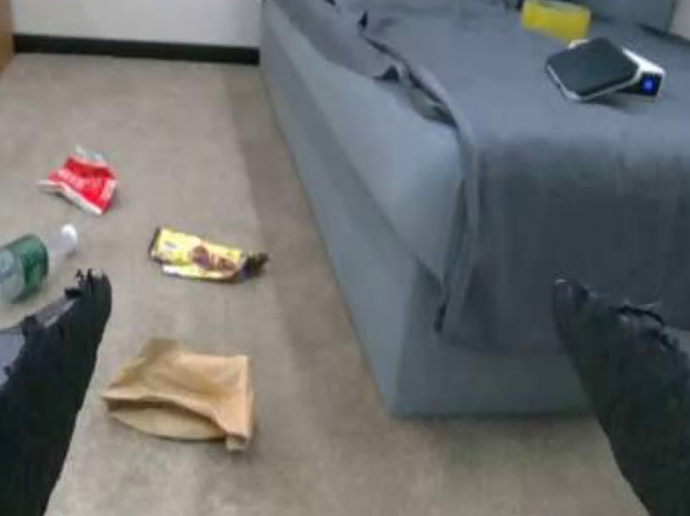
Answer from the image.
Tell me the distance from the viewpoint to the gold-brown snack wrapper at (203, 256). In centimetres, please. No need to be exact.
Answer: Around 93 cm.
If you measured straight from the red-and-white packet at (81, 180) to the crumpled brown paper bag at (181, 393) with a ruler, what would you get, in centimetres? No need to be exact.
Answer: My estimate is 60 cm.
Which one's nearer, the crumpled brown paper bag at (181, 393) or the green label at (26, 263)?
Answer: Pretty sure it's the crumpled brown paper bag.
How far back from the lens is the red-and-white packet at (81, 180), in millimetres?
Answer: About 1098 mm from the camera.
